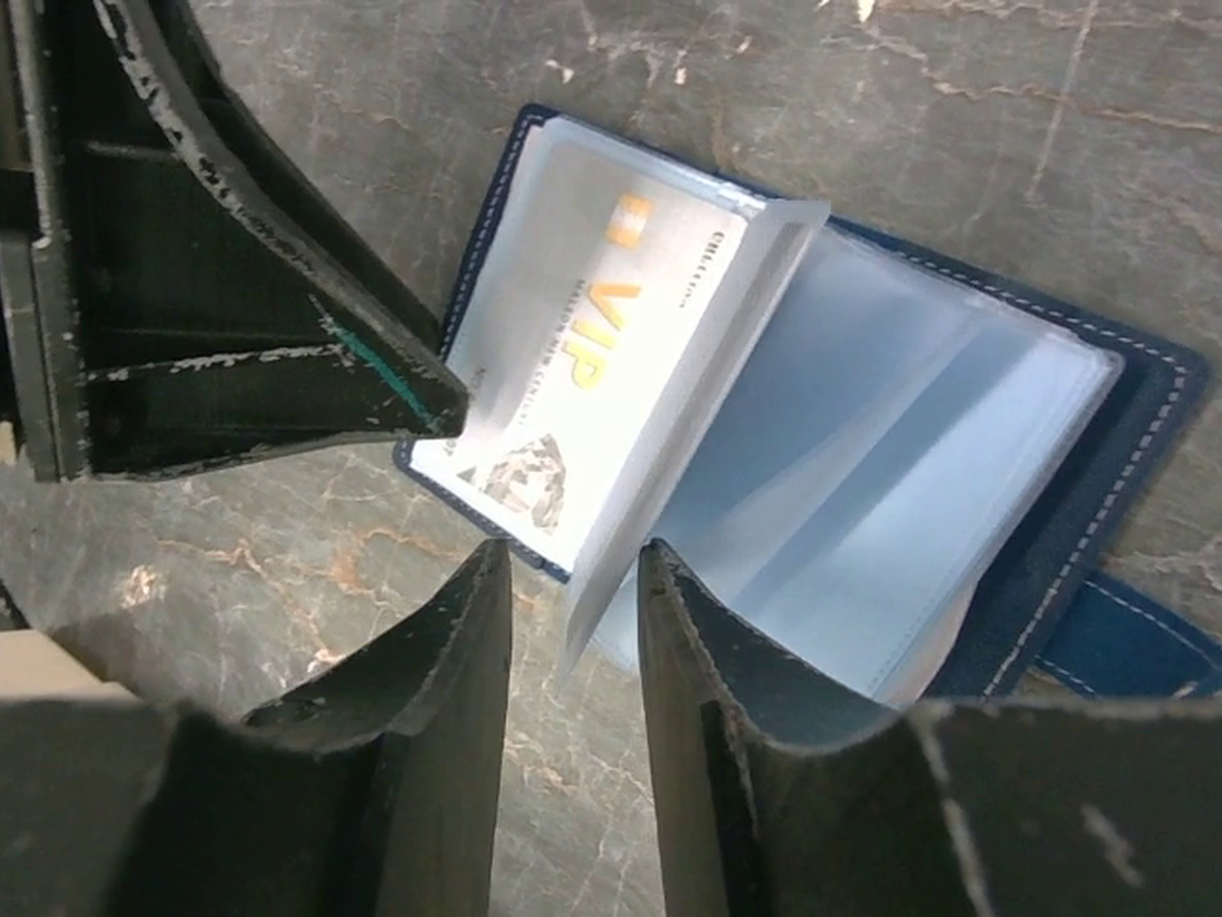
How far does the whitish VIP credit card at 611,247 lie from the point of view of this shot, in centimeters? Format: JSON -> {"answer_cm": 19}
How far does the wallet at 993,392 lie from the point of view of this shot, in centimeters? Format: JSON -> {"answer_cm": 15}
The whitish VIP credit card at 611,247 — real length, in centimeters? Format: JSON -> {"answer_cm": 9}
